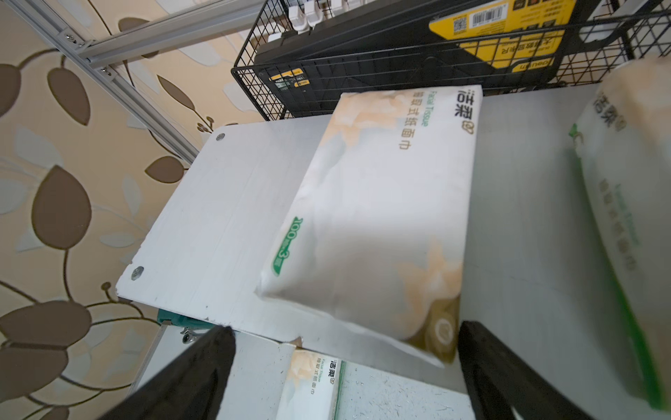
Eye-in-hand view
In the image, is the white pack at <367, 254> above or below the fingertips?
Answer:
above
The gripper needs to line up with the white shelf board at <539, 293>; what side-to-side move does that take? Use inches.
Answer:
4.2 inches right
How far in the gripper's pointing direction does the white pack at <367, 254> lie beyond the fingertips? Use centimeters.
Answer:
1.7 centimeters
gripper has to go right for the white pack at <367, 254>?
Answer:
yep
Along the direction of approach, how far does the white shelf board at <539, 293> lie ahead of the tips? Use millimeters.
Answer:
30 millimeters
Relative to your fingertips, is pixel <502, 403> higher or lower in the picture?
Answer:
lower
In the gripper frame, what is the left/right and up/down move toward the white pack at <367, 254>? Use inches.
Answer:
0.4 inches right / 1.1 inches up
